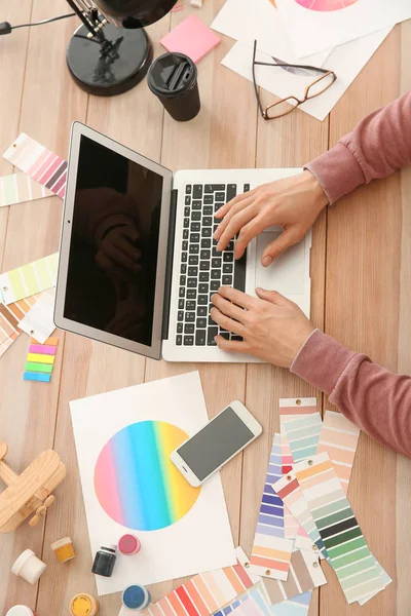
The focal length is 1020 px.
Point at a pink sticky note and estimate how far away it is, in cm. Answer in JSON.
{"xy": [191, 39], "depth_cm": 172.4}
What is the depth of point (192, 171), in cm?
165.9
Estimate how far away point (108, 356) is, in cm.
162.2
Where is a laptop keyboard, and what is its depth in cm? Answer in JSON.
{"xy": [204, 264], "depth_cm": 160.8}
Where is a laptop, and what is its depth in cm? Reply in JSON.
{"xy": [157, 252], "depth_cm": 160.2}
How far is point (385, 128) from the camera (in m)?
1.553
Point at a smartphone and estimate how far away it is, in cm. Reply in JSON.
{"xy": [216, 444], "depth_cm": 155.1}
